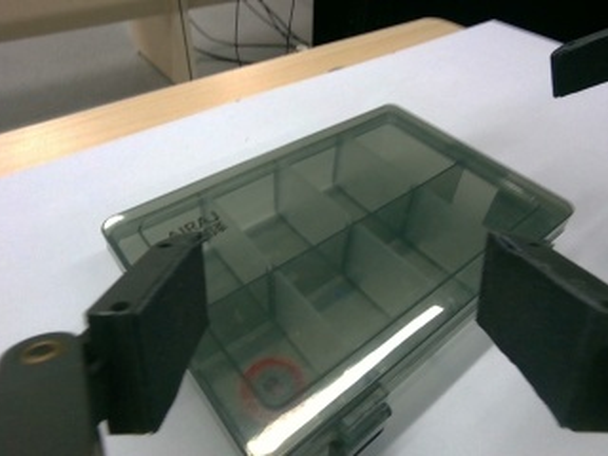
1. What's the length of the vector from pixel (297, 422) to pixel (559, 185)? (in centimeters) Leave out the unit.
26.9
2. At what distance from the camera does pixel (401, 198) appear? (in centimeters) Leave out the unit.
21.8
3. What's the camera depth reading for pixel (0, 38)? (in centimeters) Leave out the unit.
124.4
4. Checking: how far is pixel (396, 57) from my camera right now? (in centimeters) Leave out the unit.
44.7
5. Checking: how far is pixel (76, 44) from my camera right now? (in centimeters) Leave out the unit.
202.9
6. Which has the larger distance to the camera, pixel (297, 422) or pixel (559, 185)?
pixel (559, 185)
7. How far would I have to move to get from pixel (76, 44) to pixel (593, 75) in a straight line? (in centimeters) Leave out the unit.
237.4
